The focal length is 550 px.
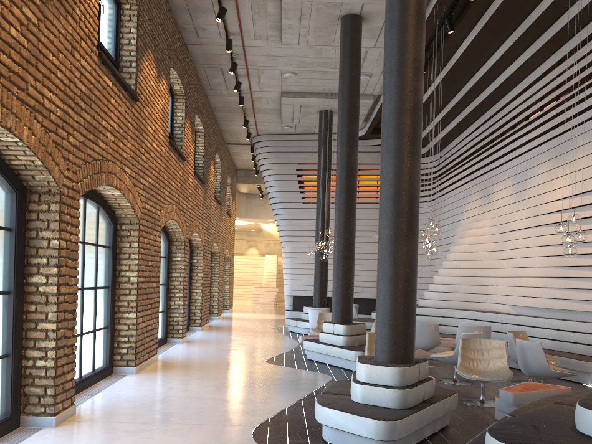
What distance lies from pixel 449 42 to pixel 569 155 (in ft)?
10.7

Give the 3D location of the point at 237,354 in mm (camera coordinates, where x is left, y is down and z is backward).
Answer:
(1105, 2483, -10085)

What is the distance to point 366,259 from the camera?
1764 cm

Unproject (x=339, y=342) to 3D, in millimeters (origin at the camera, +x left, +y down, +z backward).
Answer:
(-726, 2018, -9046)

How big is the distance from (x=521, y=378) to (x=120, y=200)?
6.60m

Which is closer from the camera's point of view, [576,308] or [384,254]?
[384,254]

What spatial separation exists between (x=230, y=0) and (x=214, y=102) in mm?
5556

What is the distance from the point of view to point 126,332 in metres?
7.80

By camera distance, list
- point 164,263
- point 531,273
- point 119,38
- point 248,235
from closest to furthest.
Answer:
1. point 119,38
2. point 531,273
3. point 164,263
4. point 248,235

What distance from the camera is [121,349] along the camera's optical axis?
7783 millimetres

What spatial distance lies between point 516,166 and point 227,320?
1064 centimetres

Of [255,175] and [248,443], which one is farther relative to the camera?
[255,175]

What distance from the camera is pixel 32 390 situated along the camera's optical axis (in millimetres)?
4938

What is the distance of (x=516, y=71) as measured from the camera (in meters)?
10.6

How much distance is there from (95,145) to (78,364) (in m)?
2.65

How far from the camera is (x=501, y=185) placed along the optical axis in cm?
1154

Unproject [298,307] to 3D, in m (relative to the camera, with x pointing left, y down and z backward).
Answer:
(-0.10, 2.94, -18.63)

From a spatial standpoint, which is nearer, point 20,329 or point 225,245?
point 20,329

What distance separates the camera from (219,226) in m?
18.0

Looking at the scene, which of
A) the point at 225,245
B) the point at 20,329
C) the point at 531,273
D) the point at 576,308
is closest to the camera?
the point at 20,329

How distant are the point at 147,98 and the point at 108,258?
2.49 meters

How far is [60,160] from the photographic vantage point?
5174 millimetres

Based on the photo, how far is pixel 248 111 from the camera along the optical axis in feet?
52.2
